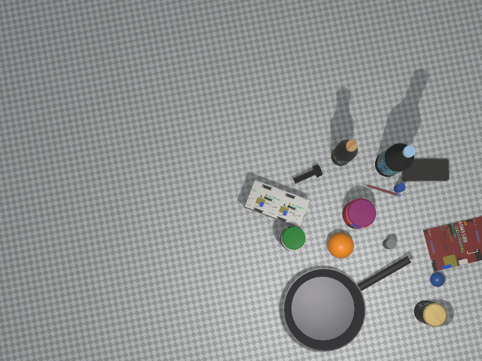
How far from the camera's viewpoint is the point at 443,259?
85.57 inches

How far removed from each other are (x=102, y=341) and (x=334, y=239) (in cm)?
74.6

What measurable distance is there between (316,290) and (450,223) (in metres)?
0.449

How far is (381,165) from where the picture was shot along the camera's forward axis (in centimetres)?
211.7

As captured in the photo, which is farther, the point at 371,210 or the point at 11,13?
the point at 11,13

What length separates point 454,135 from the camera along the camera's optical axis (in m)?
2.219

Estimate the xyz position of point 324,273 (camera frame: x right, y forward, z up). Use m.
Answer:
(0.247, 2.160, -0.274)

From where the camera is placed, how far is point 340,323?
2164mm

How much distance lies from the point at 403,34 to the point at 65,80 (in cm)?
104.4

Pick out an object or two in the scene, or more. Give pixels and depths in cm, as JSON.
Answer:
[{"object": "can", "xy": [430, 313], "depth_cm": 204.9}]

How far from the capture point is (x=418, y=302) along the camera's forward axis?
2165 millimetres

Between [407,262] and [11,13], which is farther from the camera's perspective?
[11,13]

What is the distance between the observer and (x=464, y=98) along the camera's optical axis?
2.229 metres

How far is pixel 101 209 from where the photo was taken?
7.233 feet

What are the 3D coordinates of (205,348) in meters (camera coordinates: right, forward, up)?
(-0.105, 2.164, -0.496)

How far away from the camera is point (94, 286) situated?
2.183 meters

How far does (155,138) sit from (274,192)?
0.399m
